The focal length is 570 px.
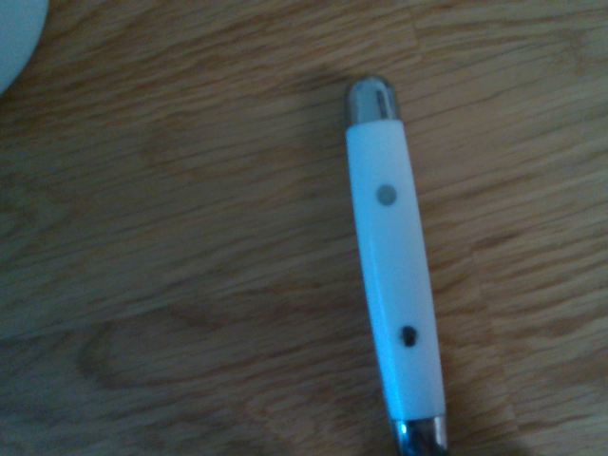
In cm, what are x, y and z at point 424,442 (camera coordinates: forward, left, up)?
(13.7, -2.8, -5.2)

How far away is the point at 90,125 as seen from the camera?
6.20 inches

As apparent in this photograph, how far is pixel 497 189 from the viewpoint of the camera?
0.507 feet

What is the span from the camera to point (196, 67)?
0.159 meters

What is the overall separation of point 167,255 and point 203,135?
3.4cm

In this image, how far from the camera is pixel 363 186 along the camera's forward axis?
0.468 ft

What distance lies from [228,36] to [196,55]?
0.41 inches

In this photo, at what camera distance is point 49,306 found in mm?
153

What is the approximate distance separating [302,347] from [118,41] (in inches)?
3.82

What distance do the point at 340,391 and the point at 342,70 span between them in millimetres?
86

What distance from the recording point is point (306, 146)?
0.512 feet

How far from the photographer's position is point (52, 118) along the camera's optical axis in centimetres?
15.8

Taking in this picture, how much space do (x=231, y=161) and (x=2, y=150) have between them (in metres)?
0.062

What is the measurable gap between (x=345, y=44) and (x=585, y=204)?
0.077 metres

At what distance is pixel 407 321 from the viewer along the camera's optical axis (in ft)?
0.452

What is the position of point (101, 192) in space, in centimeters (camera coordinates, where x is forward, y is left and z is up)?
(15.6, 5.5, 0.8)

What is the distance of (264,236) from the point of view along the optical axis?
15.4cm

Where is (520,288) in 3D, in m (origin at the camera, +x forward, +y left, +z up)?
(0.152, -0.056, -0.017)
